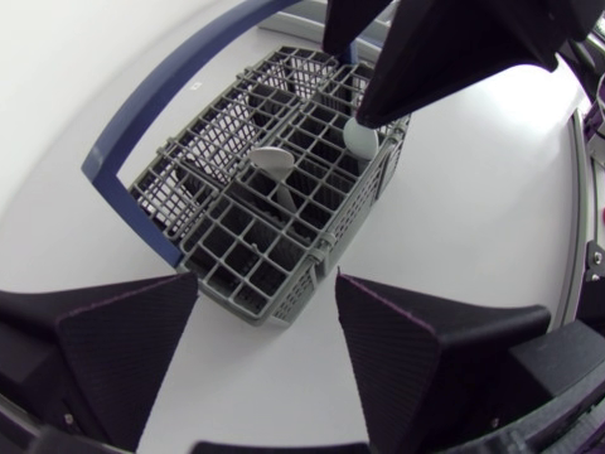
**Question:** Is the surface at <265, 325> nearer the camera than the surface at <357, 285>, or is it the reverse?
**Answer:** The surface at <357, 285>.

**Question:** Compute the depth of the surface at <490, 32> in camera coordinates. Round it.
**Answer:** 6 cm.

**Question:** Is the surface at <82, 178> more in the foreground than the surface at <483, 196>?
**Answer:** Nope.

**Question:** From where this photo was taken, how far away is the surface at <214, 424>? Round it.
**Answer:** 22 cm.

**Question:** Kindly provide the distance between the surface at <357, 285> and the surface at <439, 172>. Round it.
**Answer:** 28 cm.

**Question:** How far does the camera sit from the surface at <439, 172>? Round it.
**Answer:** 31 cm.

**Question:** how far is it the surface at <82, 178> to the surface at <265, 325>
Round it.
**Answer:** 38 cm.

